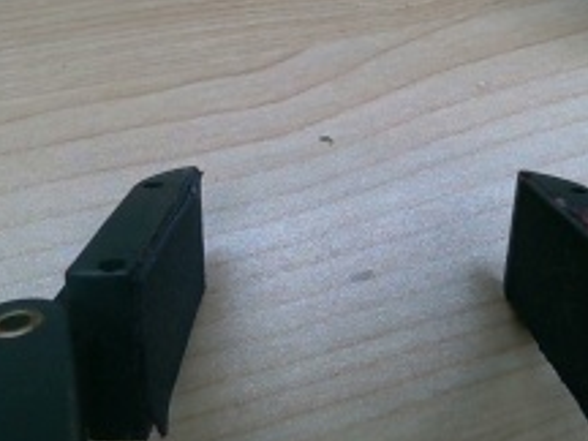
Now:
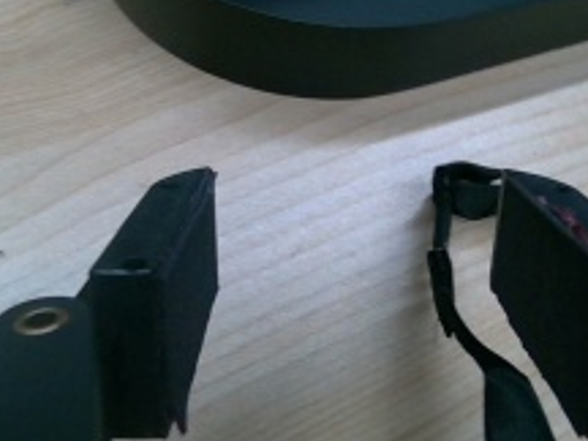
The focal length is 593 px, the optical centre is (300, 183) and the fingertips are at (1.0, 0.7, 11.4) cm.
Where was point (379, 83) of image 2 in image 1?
out of view
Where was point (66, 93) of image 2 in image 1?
out of view
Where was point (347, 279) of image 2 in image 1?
out of view
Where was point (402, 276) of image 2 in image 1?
out of view
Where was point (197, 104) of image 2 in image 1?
[537, 9]
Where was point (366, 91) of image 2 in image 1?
out of view
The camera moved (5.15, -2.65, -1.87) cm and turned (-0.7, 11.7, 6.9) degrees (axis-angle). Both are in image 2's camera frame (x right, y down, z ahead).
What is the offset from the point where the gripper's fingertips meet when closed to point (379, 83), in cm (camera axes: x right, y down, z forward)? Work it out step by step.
Match in image 1: out of view, so can't triangulate
Depth by eye: about 17.2 cm
Right of the camera = (x - centre x) * depth / focal length = (379 - 300) * 17.2 / 593 = 2.3 cm
Down from the camera = (y - centre y) * depth / focal length = (83 - 183) * 17.2 / 593 = -2.9 cm
From the fingertips = (right, down, depth) - fingertips = (2.3, -2.9, 17.2) - (1.0, 0.7, 11.4) = (1.3, -3.6, 5.8) cm
Is that point where the fingertips would close? no
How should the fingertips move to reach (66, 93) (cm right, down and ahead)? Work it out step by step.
Match in image 1: out of view, so can't triangulate
Depth by eye: about 16.6 cm
Right of the camera = (x - centre x) * depth / focal length = (66 - 300) * 16.6 / 593 = -6.6 cm
Down from the camera = (y - centre y) * depth / focal length = (93 - 183) * 16.6 / 593 = -2.5 cm
From the fingertips = (right, down, depth) - fingertips = (-6.6, -2.5, 16.6) - (1.0, 0.7, 11.4) = (-7.6, -3.2, 5.2) cm
Is that point where the fingertips would close? no
